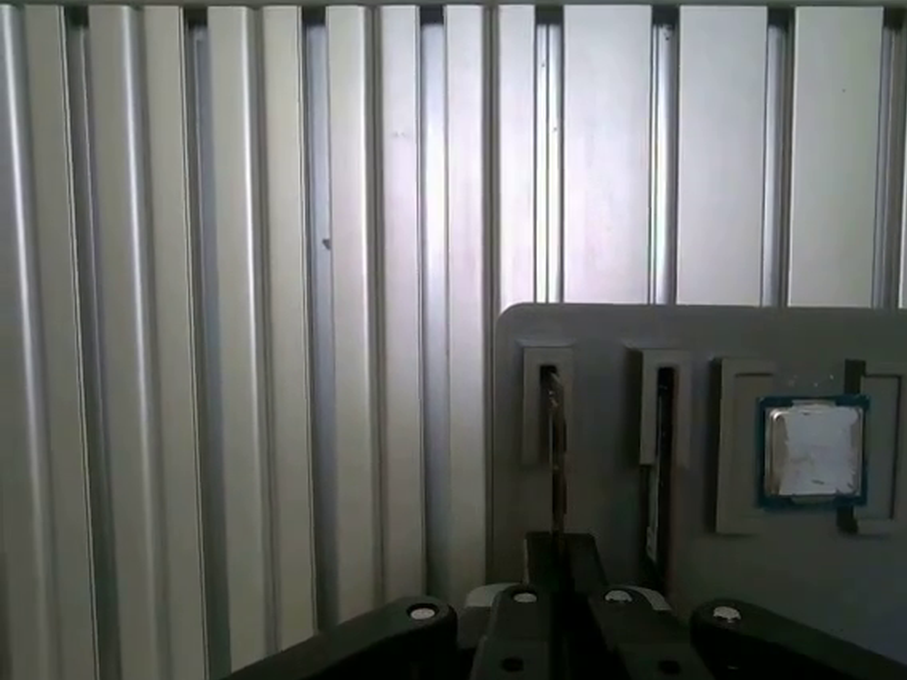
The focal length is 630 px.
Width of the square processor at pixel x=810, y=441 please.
34 millimetres
